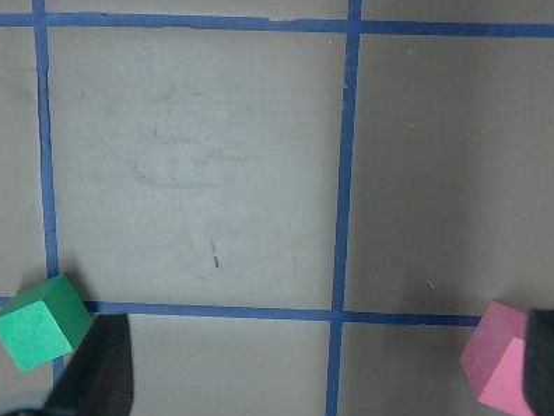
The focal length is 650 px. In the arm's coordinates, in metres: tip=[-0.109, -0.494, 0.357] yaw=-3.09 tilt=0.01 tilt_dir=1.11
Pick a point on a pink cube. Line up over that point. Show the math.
Pink cube: pixel (494, 352)
Going straight down, the gripper lands at: (308, 114)
Error right in the image ≈ 0.140 m
Error up in the image ≈ -0.177 m
Image right, in the arm's axes = (cos(yaw), sin(yaw)) = (cos(-3.09), sin(-3.09)) = (-0.999, -0.052)
Image up, in the arm's axes = (-sin(yaw), cos(yaw)) = (0.052, -0.999)
Move = error right × image right + error up × image up = 0.140 × (-0.999, -0.052) + (-0.177) × (0.052, -0.999) = (-0.149, 0.170) m
Target = tip + move = (-0.109, -0.494) + (-0.149, 0.170) = (-0.258, -0.324) m
Distance to move = √((-0.149)² + 0.170²) = 0.226 m
Lined up to begin with (within 0.02 m)? 0.226 ≥ 0.02, so no
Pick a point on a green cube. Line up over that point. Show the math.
Green cube: pixel (42, 324)
Going straight down, the gripper lands at: (308, 114)
Error right in the image ≈ -0.207 m
Error up in the image ≈ -0.156 m
Image right, in the arm's axes = (cos(yaw), sin(yaw)) = (cos(-3.09), sin(-3.09)) = (-0.999, -0.052)
Image up, in the arm's axes = (-sin(yaw), cos(yaw)) = (0.052, -0.999)
Move = error right × image right + error up × image up = -0.207 × (-0.999, -0.052) + (-0.156) × (0.052, -0.999) = (0.199, 0.167) m
Target = tip + move = (-0.109, -0.494) + (0.199, 0.167) = (0.090, -0.327) m
Distance to move = √(0.199² + 0.167²) = 0.260 m
Lined up to begin with (within 0.02 m)? 0.260 ≥ 0.02, so no
